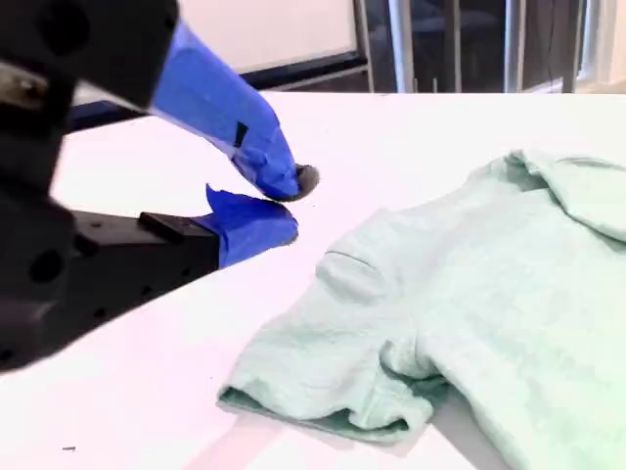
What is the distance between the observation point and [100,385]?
0.152 m

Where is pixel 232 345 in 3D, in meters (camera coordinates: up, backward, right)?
(-0.043, -0.158, -0.035)

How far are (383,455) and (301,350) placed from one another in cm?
4.7

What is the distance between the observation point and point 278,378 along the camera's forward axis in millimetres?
132

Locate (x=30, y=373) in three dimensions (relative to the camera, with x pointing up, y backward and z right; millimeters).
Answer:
(-58, -167, -125)

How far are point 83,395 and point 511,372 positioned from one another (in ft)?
0.510

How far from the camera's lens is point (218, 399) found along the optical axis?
0.135m

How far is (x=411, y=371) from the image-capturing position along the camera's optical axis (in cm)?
12.2

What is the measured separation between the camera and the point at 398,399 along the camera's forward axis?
0.382 feet

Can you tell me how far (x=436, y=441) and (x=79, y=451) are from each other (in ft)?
0.378

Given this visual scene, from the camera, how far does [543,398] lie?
0.109 meters

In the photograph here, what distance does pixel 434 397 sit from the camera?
0.393 ft

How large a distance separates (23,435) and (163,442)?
57 millimetres

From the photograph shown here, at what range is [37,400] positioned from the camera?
15.2 centimetres

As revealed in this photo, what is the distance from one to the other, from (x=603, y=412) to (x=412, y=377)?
51mm

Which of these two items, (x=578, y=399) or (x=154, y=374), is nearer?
(x=578, y=399)

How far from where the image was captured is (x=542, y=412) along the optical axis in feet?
0.345

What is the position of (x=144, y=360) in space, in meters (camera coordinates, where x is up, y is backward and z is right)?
(-0.050, -0.160, -0.072)

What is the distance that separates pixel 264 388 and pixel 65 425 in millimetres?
76
